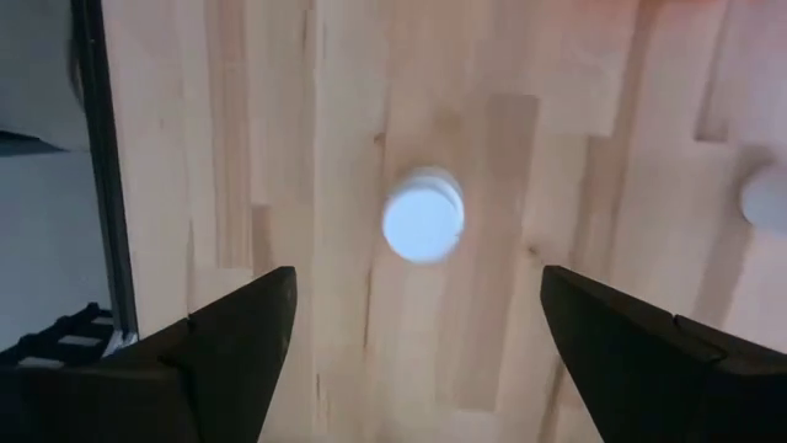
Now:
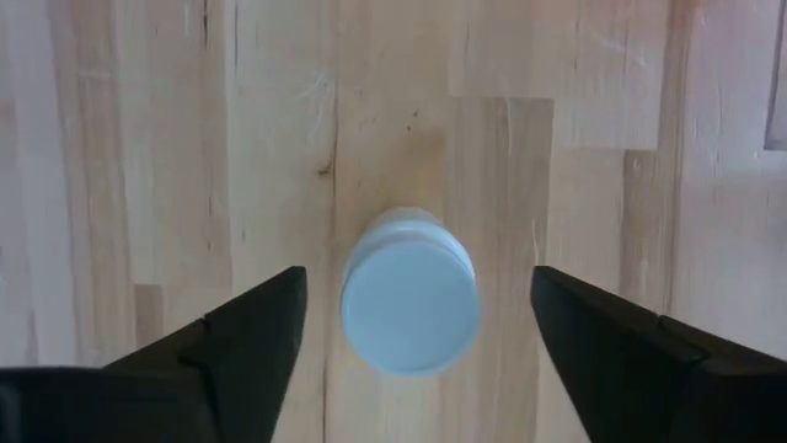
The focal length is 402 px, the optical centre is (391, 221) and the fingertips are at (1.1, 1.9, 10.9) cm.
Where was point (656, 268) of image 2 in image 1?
[604, 218]
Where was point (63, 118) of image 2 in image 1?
[212, 95]
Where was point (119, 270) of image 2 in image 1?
[243, 195]
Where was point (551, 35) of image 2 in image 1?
[543, 50]
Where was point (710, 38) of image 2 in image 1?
[661, 55]
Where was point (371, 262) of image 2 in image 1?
[404, 200]
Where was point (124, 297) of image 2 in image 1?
[246, 215]
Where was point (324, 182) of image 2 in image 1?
[377, 146]
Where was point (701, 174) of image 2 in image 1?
[644, 154]
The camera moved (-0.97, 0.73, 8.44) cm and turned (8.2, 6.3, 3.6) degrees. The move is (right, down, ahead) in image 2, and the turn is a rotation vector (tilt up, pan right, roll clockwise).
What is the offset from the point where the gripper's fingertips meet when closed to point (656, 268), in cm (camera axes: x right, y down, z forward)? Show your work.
In image 1: (604, 218)
Lens distortion: small
Without the rotation = (604, 218) rotated by (-8.2, -6.3, -3.6) degrees = (553, 263)
Disparity in x = 553 - 656 = -103 px
Pixels from centre = 553 - 391 = 162 px
Depth = (focal length × move right - pixels from centre × move ahead) / disparity = (402 × (-0.97) - 162 × 8.44) / (-103) = (-389.94 - 1367.28) / (-103) = -1757.22 / (-103) = 17.1 cm
Right of the camera = (x - centre x) × depth / focal length = (656 - 391) × 17.1 / 402 = 11.3 cm
Down from the camera = (y - centre y) × depth / focal length = (268 - 221) × 17.1 / 402 = 2.0 cm
From the fingertips = (right, down, depth) - fingertips = (11.3, 2.0, 17.1) - (1.1, 1.9, 10.9) = (10.2, 0.1, 6.2) cm
Would the fingertips close on that exact spot? no
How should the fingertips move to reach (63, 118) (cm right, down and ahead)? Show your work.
In image 1: (212, 95)
Lens distortion: small
Without the rotation = (212, 95) rotated by (-8.2, -6.3, -3.6) degrees = (157, 164)
Disparity in x = 157 - 63 = 94 px
Pixels from centre = 157 - 391 = -234 px
Depth = (focal length × move right - pixels from centre × move ahead) / disparity = (402 × (-0.97) - (-234) × 8.44) / 94 = (-389.94 - (-1974.96)) / 94 = 1585.02 / 94 = 16.9 cm
Right of the camera ≈ -14.0 cm
Down from the camera ≈ -4.4 cm
From the fingertips = (right, down, depth) - fingertips = (-14.0, -4.4, 16.9) - (1.1, 1.9, 10.9) = (-15.1, -6.3, 6.0) cm
Would the fingertips close on that exact spot? no
